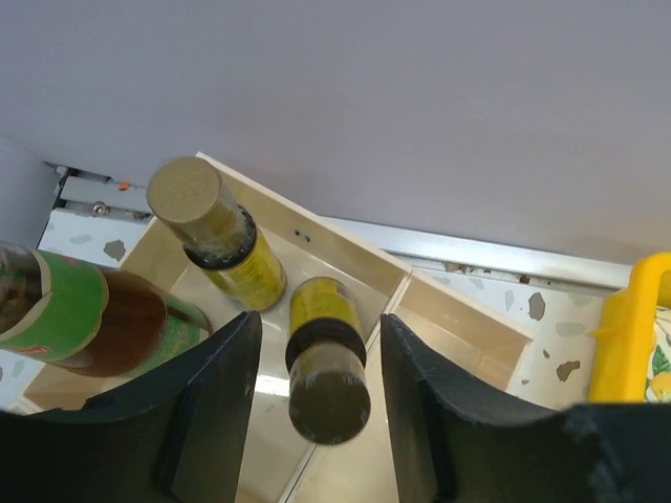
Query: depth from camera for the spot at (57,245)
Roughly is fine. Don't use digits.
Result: thirty-one centimetres
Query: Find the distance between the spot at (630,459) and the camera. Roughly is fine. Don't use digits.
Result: three centimetres
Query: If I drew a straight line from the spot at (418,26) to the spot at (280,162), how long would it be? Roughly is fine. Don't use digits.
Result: fourteen centimetres
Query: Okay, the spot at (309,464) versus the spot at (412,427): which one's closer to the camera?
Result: the spot at (412,427)
